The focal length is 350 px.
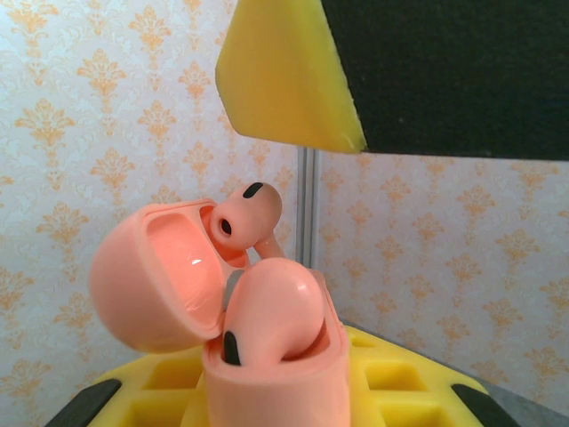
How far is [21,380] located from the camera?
0.43 m

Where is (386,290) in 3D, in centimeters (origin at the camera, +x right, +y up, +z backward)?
(22.2, -15.9, -73.0)

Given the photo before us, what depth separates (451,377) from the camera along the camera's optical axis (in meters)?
0.06

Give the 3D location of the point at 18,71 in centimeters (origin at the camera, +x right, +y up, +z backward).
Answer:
(-28.4, 15.4, -37.5)

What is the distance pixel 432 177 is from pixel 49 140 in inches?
23.02

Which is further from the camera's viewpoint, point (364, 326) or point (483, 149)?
point (364, 326)

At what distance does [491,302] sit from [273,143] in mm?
490

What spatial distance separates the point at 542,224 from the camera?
52.9 centimetres

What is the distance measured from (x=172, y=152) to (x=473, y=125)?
53.0cm

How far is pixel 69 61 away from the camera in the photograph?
409 mm

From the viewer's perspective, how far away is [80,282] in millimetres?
467

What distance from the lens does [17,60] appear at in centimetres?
37.3

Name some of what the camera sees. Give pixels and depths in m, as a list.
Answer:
- pink case [271, 382]: 0.042 m

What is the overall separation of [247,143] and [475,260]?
1.489ft

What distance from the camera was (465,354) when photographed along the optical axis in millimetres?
647

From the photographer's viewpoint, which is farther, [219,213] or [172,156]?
[172,156]

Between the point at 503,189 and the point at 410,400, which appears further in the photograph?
the point at 503,189

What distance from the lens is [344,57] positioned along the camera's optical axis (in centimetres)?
5.0
